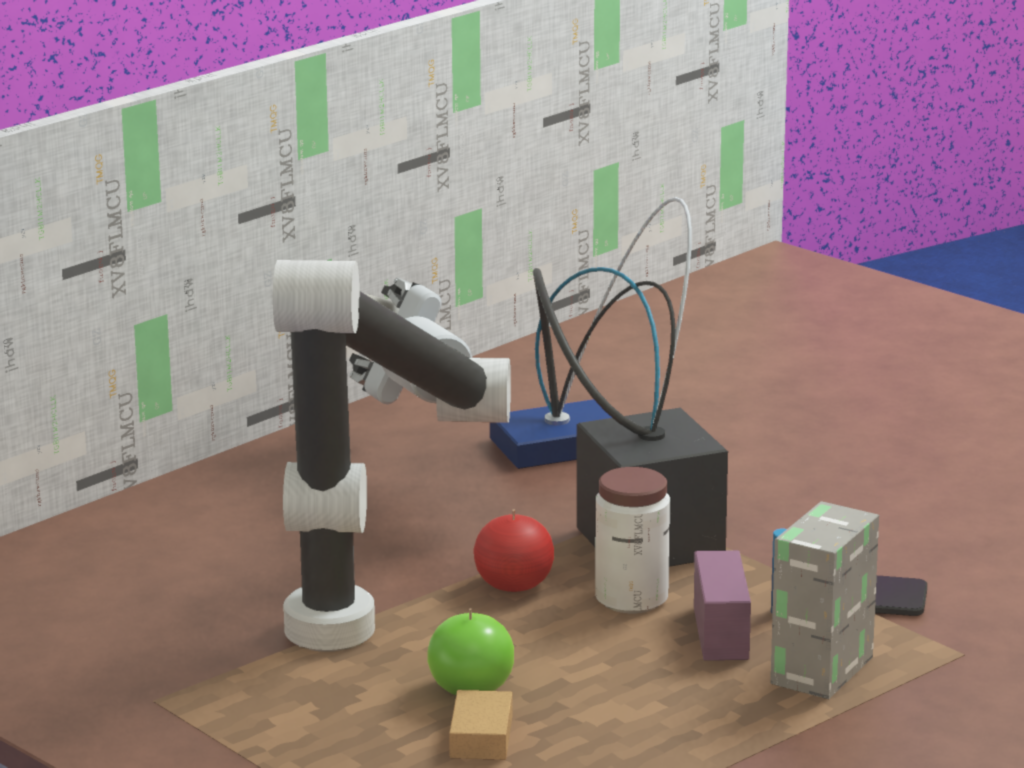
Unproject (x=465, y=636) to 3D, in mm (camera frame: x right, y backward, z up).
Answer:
(-42, -2686, -228)

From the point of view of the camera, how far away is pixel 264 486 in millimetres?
3160

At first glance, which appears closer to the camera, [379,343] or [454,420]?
[379,343]

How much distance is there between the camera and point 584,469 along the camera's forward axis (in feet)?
9.863

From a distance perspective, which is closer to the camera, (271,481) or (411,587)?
(411,587)

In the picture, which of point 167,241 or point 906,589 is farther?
point 167,241

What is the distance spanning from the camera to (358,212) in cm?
330.0

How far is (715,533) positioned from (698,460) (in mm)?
85

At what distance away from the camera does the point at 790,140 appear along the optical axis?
6040 mm

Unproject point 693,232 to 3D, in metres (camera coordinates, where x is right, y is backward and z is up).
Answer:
(0.229, -3.742, 0.191)

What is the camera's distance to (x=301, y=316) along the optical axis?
266.9 cm

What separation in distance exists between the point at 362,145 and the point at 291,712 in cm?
80.8

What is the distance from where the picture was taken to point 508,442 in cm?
320.9

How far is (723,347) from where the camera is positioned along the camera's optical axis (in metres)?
3.522

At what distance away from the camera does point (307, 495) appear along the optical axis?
108.51 inches

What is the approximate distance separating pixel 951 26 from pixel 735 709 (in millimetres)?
3700

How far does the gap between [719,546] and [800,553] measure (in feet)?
1.019
